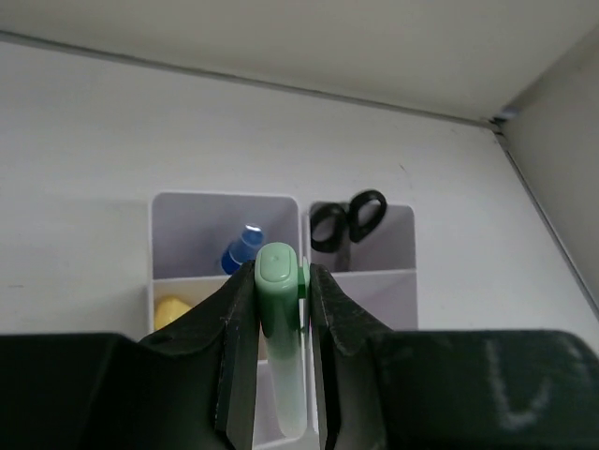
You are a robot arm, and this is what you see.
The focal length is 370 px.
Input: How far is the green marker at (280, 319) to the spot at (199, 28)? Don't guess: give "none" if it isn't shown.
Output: 16.8 inches
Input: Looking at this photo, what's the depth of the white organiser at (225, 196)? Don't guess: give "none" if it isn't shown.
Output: 9.0 inches
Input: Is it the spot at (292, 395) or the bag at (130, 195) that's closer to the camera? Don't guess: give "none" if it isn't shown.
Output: none
